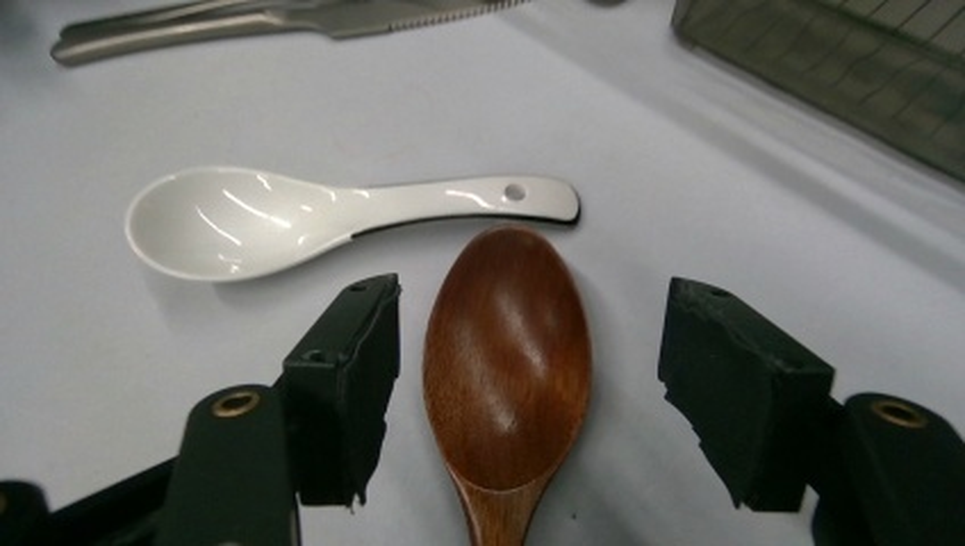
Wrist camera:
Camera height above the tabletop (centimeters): 12
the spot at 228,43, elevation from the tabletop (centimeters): 0
